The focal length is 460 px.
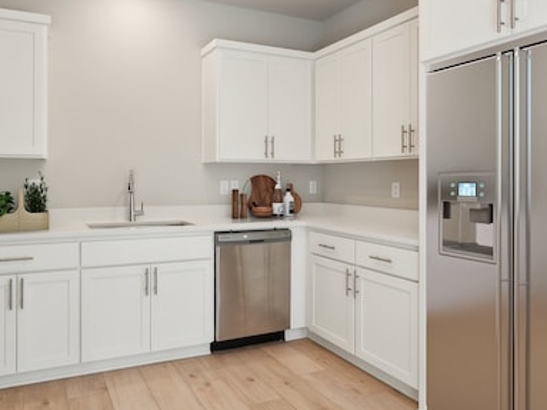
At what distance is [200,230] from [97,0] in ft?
6.36

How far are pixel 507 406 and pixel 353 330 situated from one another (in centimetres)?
108

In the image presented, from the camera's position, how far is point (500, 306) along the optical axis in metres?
2.15

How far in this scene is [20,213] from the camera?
280 cm

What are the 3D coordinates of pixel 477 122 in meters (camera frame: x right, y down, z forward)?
(0.94, -0.39, 2.20)

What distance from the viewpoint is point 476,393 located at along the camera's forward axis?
7.52ft

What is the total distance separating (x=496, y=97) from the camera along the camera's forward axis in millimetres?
2109

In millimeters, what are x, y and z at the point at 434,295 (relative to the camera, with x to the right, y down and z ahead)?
(815, 452, 2467)

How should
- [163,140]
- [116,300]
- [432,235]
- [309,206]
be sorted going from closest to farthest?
1. [432,235]
2. [116,300]
3. [163,140]
4. [309,206]

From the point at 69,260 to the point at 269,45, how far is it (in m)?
2.58

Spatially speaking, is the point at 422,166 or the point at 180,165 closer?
the point at 422,166

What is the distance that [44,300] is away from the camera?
2686 mm

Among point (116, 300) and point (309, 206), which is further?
point (309, 206)

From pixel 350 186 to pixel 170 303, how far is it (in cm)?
186

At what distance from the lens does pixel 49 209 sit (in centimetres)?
321

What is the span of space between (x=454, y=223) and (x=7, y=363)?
2.60 m

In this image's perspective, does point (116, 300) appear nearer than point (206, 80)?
Yes

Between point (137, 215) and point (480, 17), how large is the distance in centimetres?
258

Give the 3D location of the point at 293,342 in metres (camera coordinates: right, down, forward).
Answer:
(0.14, 1.04, 3.60)

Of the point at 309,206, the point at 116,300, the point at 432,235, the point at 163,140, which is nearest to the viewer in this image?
the point at 432,235

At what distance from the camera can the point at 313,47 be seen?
4342 mm

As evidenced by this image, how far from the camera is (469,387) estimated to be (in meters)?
2.32

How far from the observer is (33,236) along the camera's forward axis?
2622 millimetres
